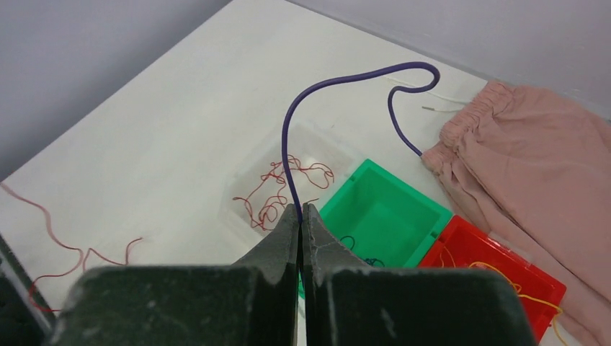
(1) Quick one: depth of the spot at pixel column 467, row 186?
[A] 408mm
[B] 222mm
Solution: A
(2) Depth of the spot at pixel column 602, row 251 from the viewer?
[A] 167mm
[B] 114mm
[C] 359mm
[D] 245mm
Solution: C
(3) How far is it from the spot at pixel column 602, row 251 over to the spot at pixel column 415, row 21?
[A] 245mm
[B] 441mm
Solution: B
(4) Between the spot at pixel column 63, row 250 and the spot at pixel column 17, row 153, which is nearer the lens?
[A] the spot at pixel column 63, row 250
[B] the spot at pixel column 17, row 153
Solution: A
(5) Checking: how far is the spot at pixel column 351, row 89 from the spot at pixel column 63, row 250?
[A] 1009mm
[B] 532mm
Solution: B
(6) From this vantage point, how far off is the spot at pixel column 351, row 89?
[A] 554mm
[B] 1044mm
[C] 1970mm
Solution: A
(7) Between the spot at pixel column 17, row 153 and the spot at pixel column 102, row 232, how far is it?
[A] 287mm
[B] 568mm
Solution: A
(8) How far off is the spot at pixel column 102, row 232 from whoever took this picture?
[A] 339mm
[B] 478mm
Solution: B
